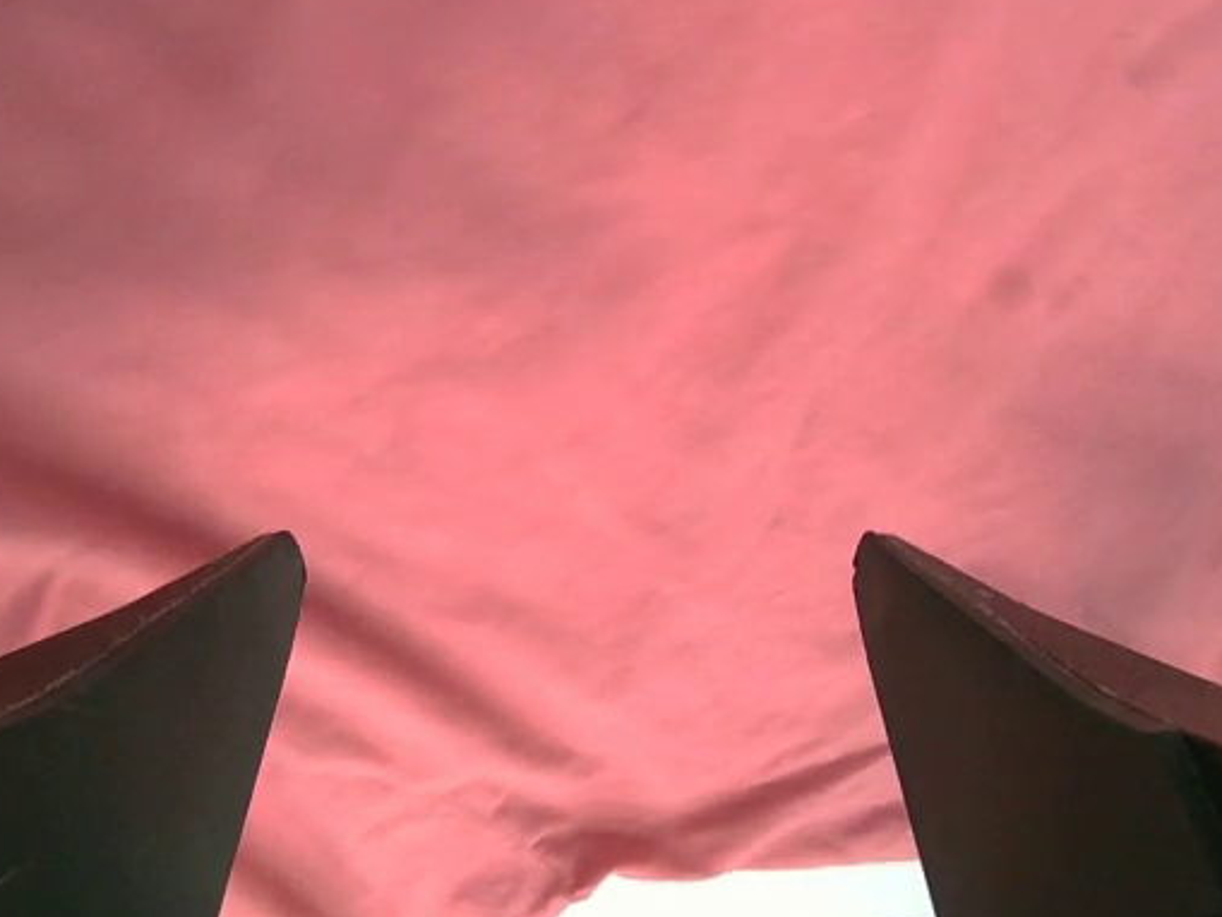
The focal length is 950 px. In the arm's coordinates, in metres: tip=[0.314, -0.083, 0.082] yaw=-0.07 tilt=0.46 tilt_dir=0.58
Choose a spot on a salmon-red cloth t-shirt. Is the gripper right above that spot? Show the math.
Salmon-red cloth t-shirt: at (574, 238)
Going straight down, the gripper lands at: (454, 346)
Offset right in the image ≈ 0.028 m
Offset up in the image ≈ 0.020 m
Image right, in the arm's axes = (cos(yaw), sin(yaw)) = (cos(-0.07), sin(-0.07)) = (0.998, -0.070)
Image up, in the arm's axes = (-sin(yaw), cos(yaw)) = (0.070, 0.998)
Move = offset right × image right + offset up × image up = 0.028 × (0.998, -0.070) + 0.020 × (0.070, 0.998) = (0.029, 0.018) m
Target = tip + move = (0.314, -0.083) + (0.029, 0.018) = (0.343, -0.065) m
Distance to move = √(0.029² + 0.018²) = 0.034 m
Lined up (within 0.02 m)? 0.034 ≥ 0.02, so no
